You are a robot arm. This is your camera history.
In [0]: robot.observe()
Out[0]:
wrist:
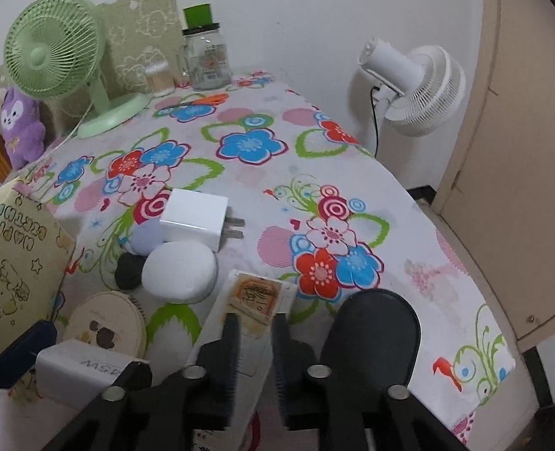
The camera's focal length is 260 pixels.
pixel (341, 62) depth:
63.1 cm.
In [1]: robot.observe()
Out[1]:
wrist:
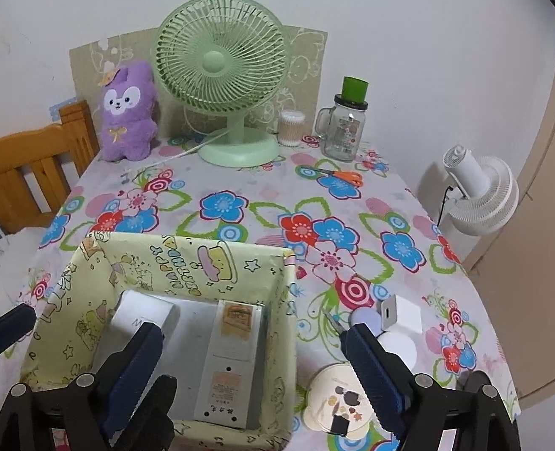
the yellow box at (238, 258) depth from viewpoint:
21.2 cm.
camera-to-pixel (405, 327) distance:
24.3 cm.
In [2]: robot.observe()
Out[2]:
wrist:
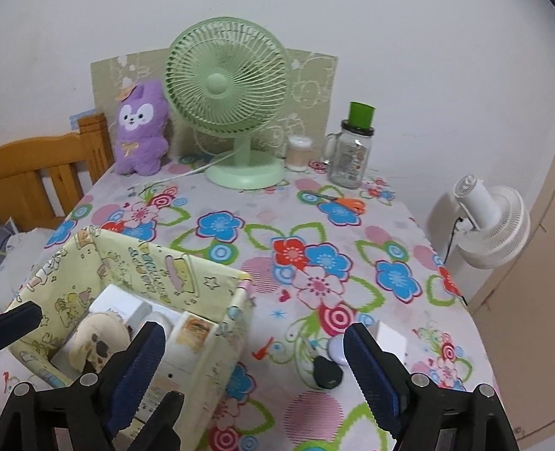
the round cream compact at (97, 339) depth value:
19.1 cm.
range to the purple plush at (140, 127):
47.6 cm.
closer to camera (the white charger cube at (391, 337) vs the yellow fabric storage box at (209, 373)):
The yellow fabric storage box.
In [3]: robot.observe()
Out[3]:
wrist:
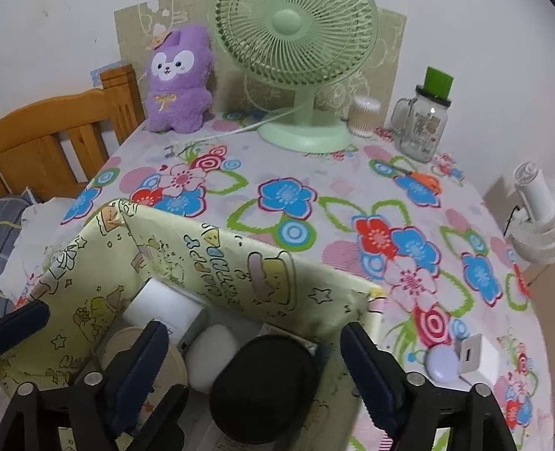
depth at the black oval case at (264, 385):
12.9 cm.
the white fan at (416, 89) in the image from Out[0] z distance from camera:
51.5 cm.
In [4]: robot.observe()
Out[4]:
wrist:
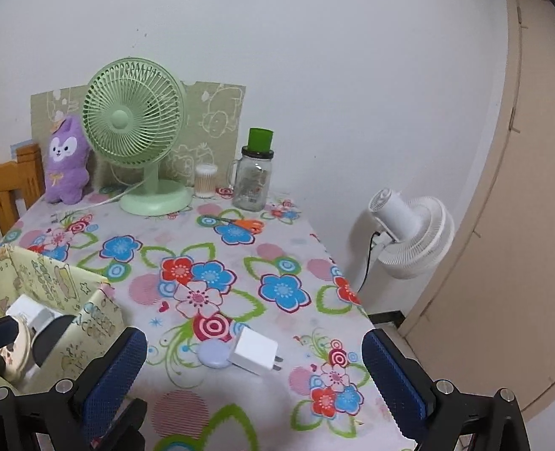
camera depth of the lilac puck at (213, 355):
25.3 cm.
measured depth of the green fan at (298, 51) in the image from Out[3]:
27.3 cm.
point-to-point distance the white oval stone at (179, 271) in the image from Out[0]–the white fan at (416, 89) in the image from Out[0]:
66.0 cm.
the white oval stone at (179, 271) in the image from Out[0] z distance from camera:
16.2 cm.
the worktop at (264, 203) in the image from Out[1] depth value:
41.4 cm.
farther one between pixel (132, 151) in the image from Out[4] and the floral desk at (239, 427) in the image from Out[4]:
Pixel (132, 151) in the image from Out[4].
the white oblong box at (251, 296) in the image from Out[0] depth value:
14.6 cm.
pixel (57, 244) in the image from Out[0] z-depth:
17.5 cm.
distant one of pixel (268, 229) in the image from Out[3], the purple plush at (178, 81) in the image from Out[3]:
The purple plush at (178, 81) in the image from Out[3].
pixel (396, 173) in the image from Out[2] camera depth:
70.3 cm.
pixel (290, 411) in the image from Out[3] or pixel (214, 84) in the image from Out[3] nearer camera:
Pixel (290, 411) in the image from Out[3].
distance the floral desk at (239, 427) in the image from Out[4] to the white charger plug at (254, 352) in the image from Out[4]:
8.3 cm.
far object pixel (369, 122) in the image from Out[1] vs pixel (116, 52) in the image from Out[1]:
Pixel (369, 122) in the image from Out[1].
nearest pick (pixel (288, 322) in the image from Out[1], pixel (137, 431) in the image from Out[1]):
Pixel (137, 431) in the image from Out[1].
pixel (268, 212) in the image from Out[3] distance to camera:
30.6 cm.
